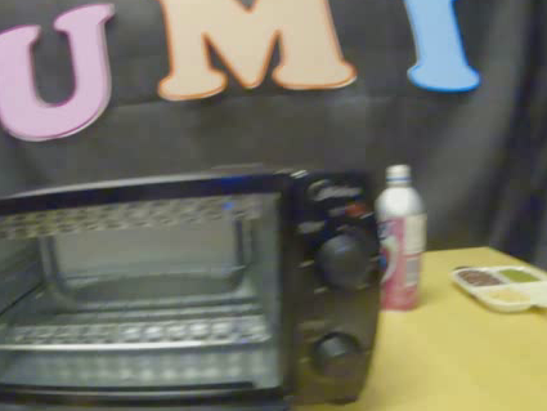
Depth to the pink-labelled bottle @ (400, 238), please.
The camera is 21.2 in from the pink-labelled bottle @ (400, 238).

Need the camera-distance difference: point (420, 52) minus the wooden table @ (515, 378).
My estimate is 16.2 in.

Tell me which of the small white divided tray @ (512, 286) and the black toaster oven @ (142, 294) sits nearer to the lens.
The black toaster oven, by the look of it.

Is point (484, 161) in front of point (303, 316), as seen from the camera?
no

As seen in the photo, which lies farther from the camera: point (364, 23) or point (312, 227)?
Farther: point (364, 23)

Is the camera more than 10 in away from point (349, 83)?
yes

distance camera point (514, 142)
The camera is 32.4 in from point (514, 142).

